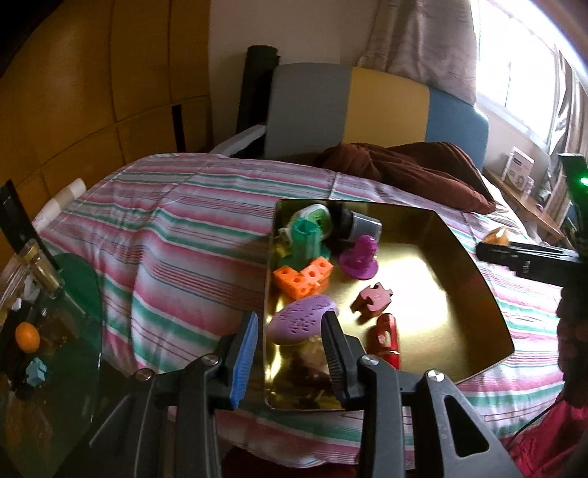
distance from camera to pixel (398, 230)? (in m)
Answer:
Roughly 0.361 meters
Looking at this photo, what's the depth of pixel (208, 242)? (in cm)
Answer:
Roughly 33.5 centimeters
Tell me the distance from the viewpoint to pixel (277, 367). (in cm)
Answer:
Roughly 19.8 centimeters
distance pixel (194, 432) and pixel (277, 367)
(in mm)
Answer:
Roughly 166 millimeters
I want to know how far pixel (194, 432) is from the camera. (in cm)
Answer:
Roughly 4.3 centimeters
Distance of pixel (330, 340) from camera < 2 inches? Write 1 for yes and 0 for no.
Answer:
0
